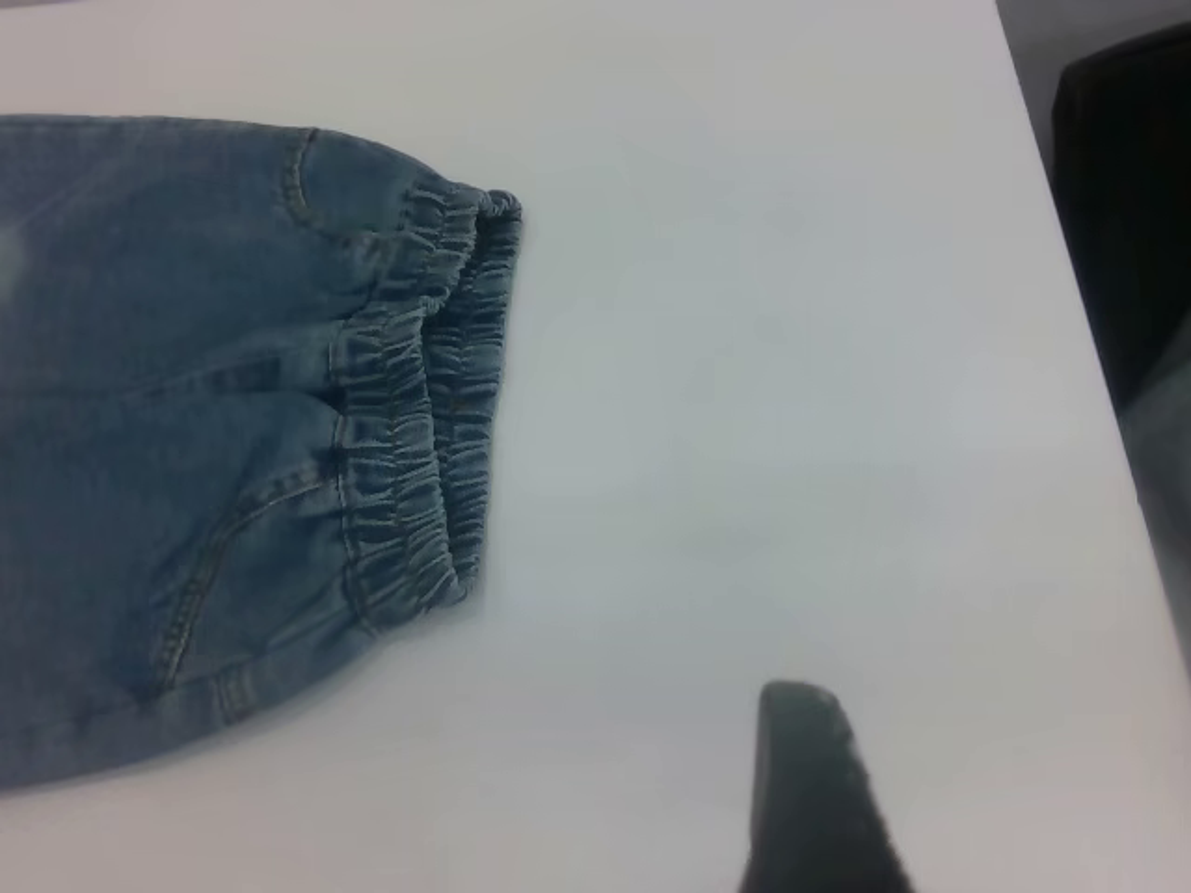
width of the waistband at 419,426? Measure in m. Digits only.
0.066

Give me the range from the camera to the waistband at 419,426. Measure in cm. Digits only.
48.2

